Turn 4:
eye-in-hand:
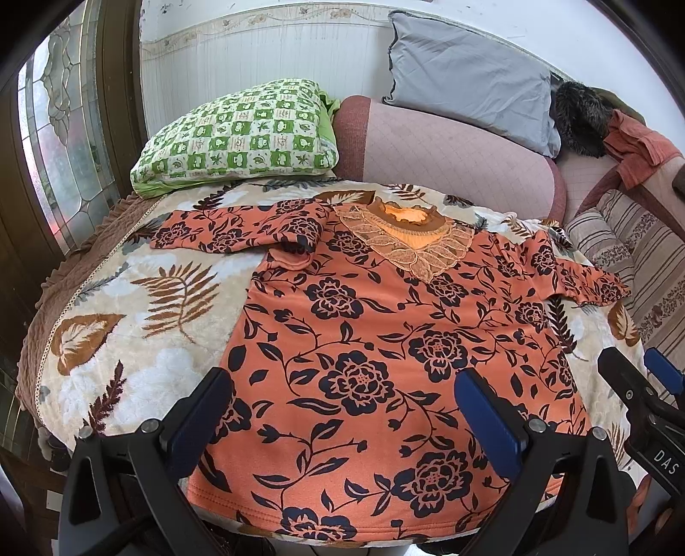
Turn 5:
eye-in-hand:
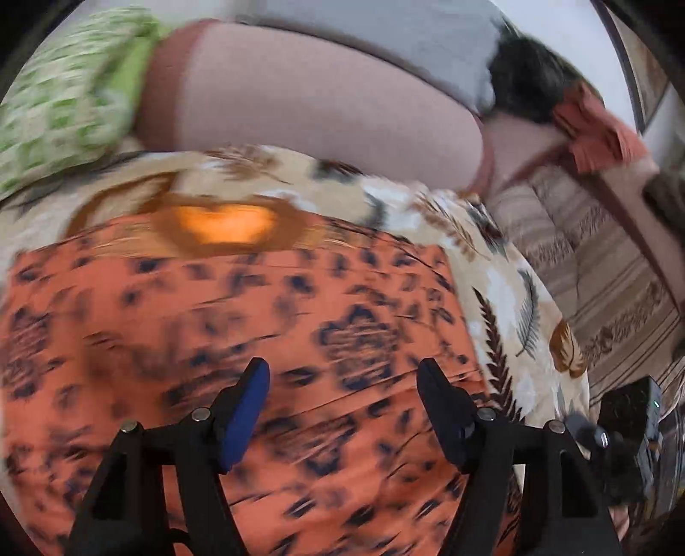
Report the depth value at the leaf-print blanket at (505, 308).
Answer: Looks like 35.9 centimetres.
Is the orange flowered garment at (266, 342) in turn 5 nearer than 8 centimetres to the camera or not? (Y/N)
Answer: N
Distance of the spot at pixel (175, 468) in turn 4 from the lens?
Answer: Estimated at 5.5 centimetres.
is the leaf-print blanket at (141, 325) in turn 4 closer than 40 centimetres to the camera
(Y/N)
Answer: Y
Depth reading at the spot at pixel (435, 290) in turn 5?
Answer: 28.3 centimetres from the camera.
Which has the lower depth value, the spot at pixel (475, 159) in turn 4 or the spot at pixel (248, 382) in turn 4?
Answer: The spot at pixel (248, 382) in turn 4, I think.
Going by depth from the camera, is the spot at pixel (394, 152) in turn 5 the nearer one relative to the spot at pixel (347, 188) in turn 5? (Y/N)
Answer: N
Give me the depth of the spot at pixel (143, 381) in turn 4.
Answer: It's about 22.5 centimetres away.
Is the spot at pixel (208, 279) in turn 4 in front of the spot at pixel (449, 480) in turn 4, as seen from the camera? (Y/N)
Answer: N
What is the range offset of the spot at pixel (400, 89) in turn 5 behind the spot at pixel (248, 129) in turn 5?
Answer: About 5.3 centimetres further away.
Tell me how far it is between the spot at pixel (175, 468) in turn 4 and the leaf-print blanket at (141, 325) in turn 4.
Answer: Straight line: 30.7 centimetres.
